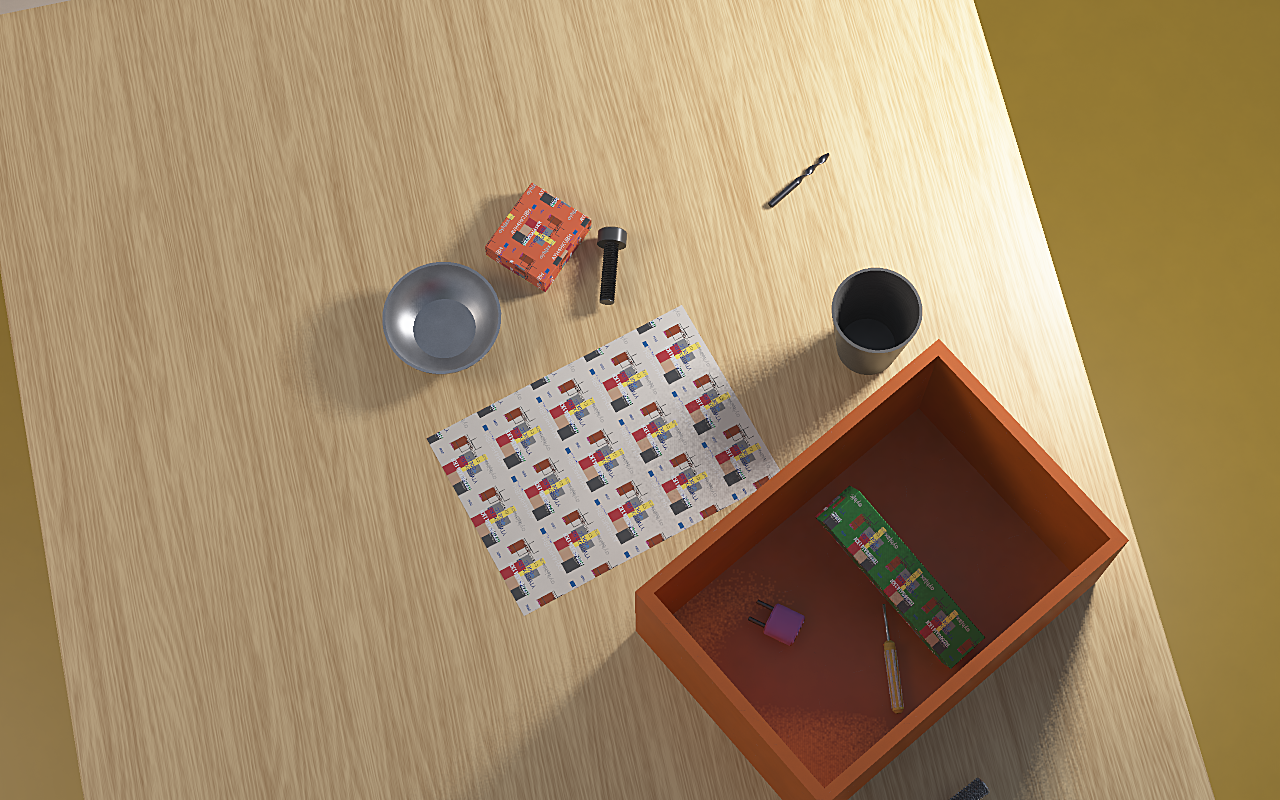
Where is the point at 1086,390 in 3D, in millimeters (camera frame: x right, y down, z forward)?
(456, -10, 2428)

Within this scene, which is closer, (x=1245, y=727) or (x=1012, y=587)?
(x=1012, y=587)

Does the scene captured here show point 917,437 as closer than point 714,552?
No

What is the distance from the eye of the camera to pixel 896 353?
2354 millimetres

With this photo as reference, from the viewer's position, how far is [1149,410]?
339.3 centimetres

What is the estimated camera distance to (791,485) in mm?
2254

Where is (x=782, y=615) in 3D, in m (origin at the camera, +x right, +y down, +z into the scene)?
(0.139, 0.211, 2.329)

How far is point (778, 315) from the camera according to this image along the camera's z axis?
245.3cm

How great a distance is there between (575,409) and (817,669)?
0.36 m

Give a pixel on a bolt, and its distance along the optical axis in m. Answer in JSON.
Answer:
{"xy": [611, 248], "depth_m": 2.451}

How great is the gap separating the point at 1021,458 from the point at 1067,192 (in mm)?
1313

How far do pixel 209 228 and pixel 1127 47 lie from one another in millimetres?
1640

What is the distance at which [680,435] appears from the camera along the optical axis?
2413mm

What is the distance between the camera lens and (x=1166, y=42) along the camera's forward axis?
3569 mm

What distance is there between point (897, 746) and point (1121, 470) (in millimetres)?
1274

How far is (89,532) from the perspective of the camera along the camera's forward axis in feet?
7.82

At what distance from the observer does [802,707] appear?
2.33 m

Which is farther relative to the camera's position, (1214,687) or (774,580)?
(1214,687)
